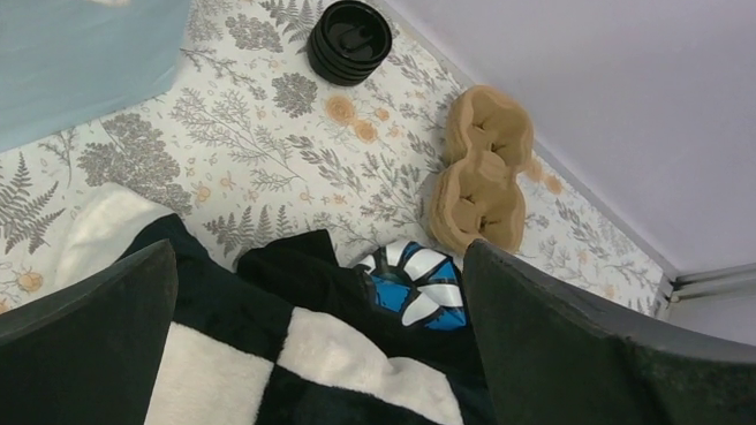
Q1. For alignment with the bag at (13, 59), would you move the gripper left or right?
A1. To bring the tool in line with the bag at (13, 59), nudge it left.

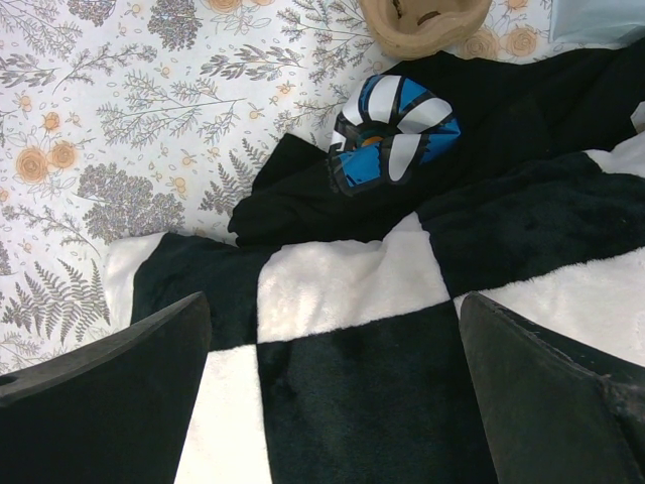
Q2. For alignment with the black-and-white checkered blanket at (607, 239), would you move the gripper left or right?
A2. To bring the tool in line with the black-and-white checkered blanket at (607, 239), nudge it right.

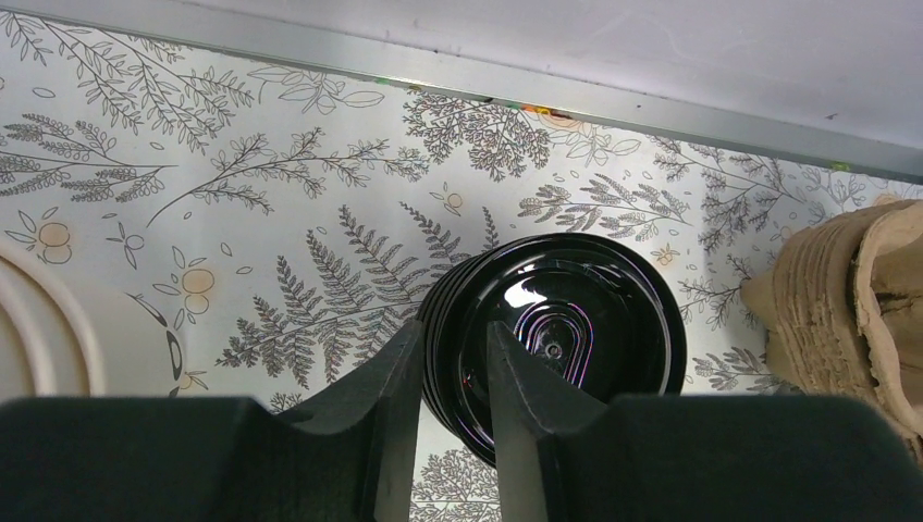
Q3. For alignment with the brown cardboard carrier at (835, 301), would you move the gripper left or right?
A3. To bring the tool in line with the brown cardboard carrier at (835, 301), nudge it right.

